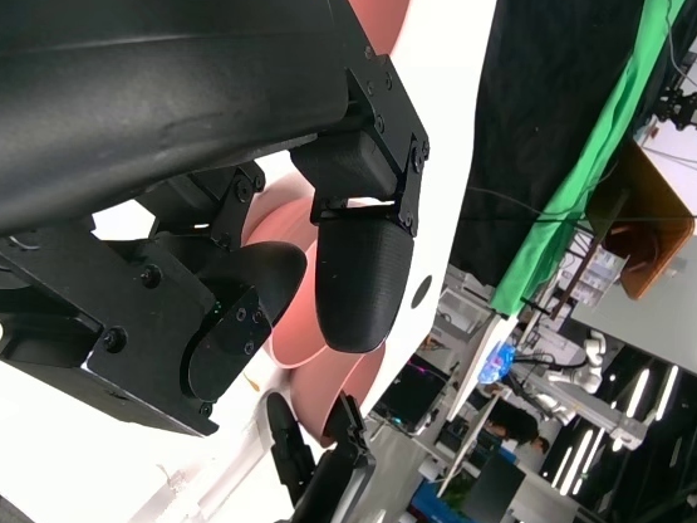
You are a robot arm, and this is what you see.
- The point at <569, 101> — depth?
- The depth is 0.82 m.
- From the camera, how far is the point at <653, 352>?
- Approximately 1.41 m.
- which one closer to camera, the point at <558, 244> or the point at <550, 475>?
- the point at <558, 244>
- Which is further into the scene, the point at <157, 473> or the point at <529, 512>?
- The point at <529, 512> lies farther out.
